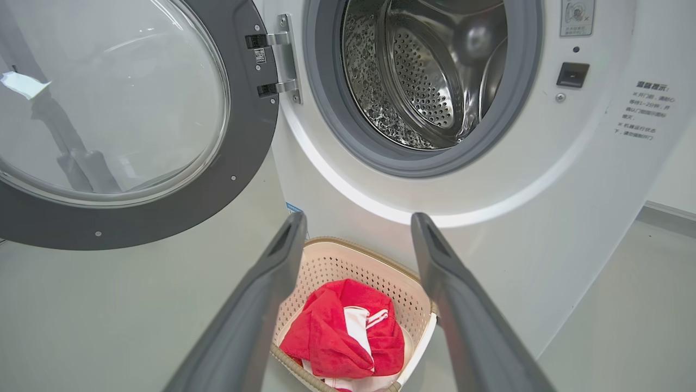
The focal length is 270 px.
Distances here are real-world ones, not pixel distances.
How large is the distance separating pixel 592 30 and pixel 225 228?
0.85m

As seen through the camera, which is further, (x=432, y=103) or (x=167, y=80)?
(x=432, y=103)

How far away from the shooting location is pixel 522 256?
1.079 ft

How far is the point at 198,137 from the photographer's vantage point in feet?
1.23

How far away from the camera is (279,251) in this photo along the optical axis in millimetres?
81

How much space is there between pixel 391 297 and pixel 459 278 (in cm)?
45.6

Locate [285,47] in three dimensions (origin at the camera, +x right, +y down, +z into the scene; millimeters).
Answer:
(-96, -234, 419)

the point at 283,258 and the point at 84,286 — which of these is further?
the point at 84,286

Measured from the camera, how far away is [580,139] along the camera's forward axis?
0.24 meters

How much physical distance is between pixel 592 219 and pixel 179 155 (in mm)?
498

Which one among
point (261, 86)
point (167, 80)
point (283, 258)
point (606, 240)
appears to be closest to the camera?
point (283, 258)

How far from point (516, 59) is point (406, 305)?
1.304 feet

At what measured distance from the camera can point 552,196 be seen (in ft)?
0.90

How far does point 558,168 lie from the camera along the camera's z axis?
265 millimetres

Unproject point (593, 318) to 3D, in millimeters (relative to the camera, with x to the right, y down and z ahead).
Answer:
(486, 243, 503)

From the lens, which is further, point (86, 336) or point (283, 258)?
point (86, 336)

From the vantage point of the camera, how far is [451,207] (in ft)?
1.25

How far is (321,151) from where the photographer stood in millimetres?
505

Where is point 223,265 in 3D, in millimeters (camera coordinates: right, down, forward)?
(-314, 179, 680)

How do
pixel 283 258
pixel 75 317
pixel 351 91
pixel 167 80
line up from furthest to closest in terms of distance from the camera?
pixel 75 317 → pixel 351 91 → pixel 167 80 → pixel 283 258

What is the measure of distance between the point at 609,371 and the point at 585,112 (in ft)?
1.56

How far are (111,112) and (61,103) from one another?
0.144 feet

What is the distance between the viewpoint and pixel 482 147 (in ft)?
1.03
